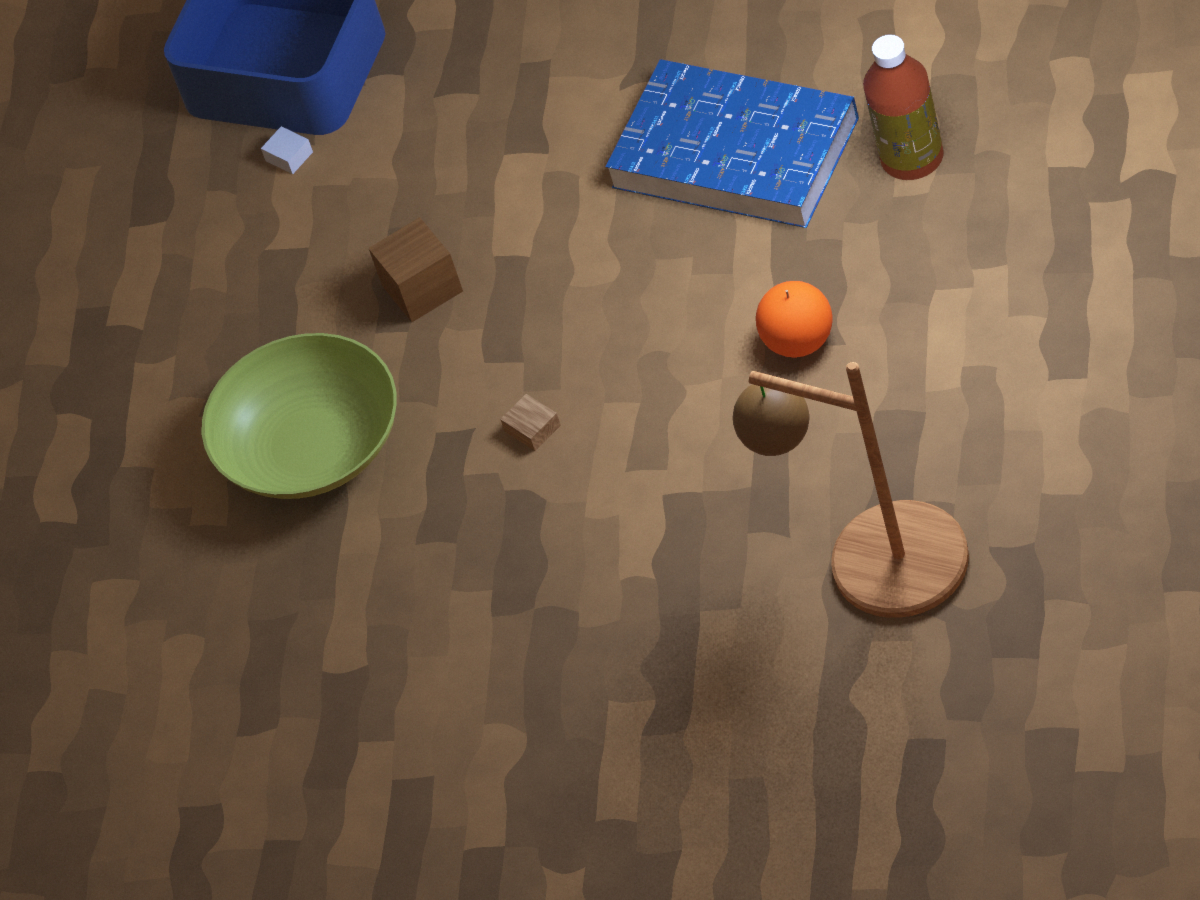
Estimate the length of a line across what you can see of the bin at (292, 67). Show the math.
Physical size ≈ 20.4 cm
Edge pixels: (170, 67), (370, 67)
Size in pixels = 370 - 170 = 200 px
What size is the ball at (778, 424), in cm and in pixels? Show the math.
Physical size ≈ 6.7 cm
Edge pixels: (733, 413), (806, 431)
Size in pixels = sqrt((806 - 733)^2 + (431 - 413)^2) = 75 px
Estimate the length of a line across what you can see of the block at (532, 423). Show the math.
Physical size ≈ 4.6 cm
Edge pixels: (514, 405), (547, 438)
Size in pixels = sqrt((547 - 514)^2 + (438 - 405)^2) = 47 px
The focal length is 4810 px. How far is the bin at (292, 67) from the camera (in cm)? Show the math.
Distance = focal length * physical size / size in pixels = 4810 * 20.4 / 200 = 490.6 cm
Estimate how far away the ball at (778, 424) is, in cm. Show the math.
Distance = focal length * physical size / size in pixels = 4810 * 6.7 / 75 = 429.7 cm
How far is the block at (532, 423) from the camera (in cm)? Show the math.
Distance = focal length * physical size / size in pixels = 4810 * 4.6 / 47 = 470.8 cm
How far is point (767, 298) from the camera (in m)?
4.57
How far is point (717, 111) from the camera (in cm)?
475.6
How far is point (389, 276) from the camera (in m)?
4.68
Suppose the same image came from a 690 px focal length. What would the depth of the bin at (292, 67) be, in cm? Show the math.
Distance = focal length * physical size / size in pixels = 690 * 20.4 / 200 = 70.4 cm
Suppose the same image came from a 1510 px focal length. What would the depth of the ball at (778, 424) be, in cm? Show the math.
Distance = focal length * physical size / size in pixels = 1510 * 6.7 / 75 = 134.9 cm
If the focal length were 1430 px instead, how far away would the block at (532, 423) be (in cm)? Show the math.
Distance = focal length * physical size / size in pixels = 1430 * 4.6 / 47 = 140.0 cm
